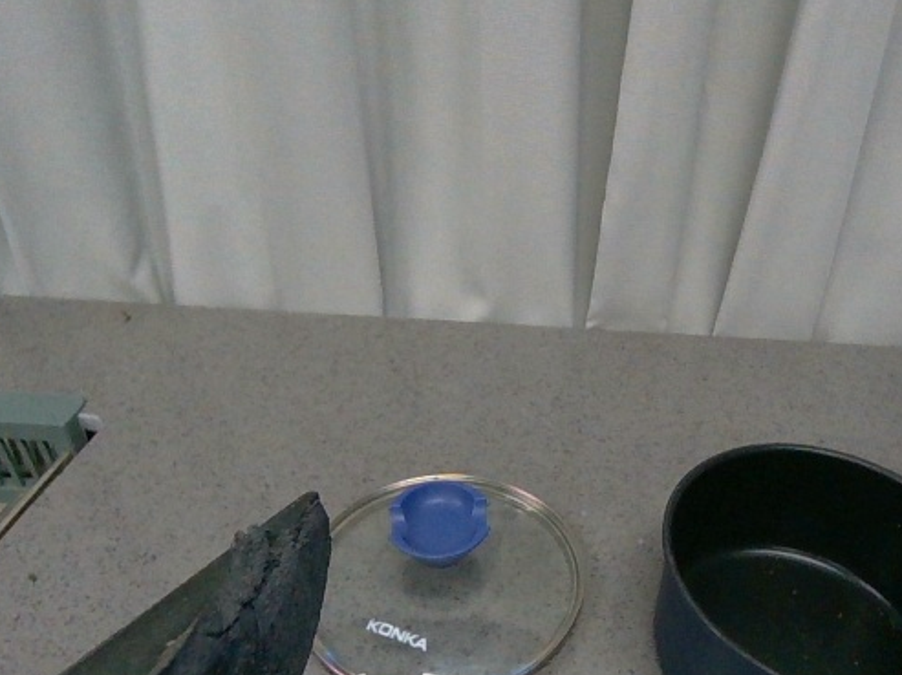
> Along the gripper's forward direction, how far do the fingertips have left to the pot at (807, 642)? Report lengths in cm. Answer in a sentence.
Moving straight along its axis, the tool tip reaches the level of the pot at (807, 642) after 20.9 centimetres.
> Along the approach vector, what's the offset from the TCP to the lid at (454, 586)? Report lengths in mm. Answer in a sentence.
Looking down the gripper's axis, the fingertips are behind the lid at (454, 586) by 244 millimetres.
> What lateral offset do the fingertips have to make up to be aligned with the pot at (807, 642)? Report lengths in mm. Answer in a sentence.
With respect to the gripper tips, the lateral displacement of the pot at (807, 642) is 132 millimetres right.
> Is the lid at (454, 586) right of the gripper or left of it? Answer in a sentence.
To bring the tool in line with the lid at (454, 586), nudge it left.
